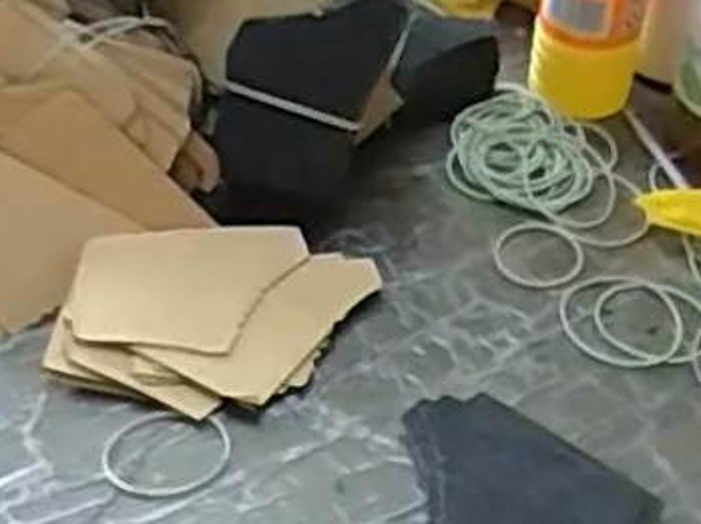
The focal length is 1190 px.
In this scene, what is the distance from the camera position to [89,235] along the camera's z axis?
0.522 metres

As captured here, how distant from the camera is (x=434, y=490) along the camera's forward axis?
44.8 cm

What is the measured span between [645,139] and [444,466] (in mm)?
235

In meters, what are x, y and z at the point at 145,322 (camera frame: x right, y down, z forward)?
(-0.082, 0.025, 0.492)

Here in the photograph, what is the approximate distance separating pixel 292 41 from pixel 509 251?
0.445ft

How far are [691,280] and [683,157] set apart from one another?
0.083 m

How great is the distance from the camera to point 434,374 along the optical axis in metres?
0.498

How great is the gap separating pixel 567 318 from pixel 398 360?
0.078m

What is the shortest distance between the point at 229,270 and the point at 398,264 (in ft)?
0.255

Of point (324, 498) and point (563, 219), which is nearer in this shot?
point (324, 498)

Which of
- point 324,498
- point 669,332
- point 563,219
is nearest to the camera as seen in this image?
point 324,498

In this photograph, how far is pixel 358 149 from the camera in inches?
23.30

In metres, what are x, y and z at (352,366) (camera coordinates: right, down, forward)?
(0.001, 0.044, 0.501)

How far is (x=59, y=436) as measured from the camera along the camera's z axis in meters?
0.477

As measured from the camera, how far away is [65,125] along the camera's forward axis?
0.517m

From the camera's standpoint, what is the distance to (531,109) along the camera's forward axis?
618mm

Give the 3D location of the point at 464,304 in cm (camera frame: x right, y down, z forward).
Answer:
(5.1, 1.9, 52.6)

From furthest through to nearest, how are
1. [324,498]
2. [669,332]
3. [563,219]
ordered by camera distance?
1. [563,219]
2. [669,332]
3. [324,498]

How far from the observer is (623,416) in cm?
48.2

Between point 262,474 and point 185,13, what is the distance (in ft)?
0.842

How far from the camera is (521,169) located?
0.581 m

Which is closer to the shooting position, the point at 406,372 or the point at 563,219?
the point at 406,372
